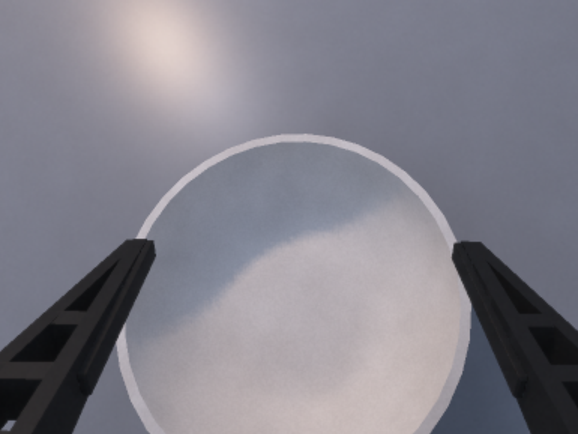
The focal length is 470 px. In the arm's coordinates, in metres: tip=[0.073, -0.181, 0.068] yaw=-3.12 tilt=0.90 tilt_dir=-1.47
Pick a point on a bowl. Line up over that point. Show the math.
Bowl: at (295, 320)
Going straight down, the gripper lands at: (320, 290)
Offset right in the image ≈ -0.009 m
Offset up in the image ≈ -0.010 m
Image right, in the arm's axes = (cos(yaw), sin(yaw)) = (cos(-3.12), sin(-3.12)) = (-1.000, -0.022)
Image up, in the arm's axes = (-sin(yaw), cos(yaw)) = (0.022, -1.000)
Move = offset right × image right + offset up × image up = -0.009 × (-1.000, -0.022) + (-0.010) × (0.022, -1.000) = (0.009, 0.010) m
Goal = tip + move = (0.073, -0.181) + (0.009, 0.010) = (0.082, -0.171) m
Distance to move = √(0.009² + 0.010²) = 0.013 m
Lined up to begin with (within 0.02 m)? 0.013 < 0.02, so yes
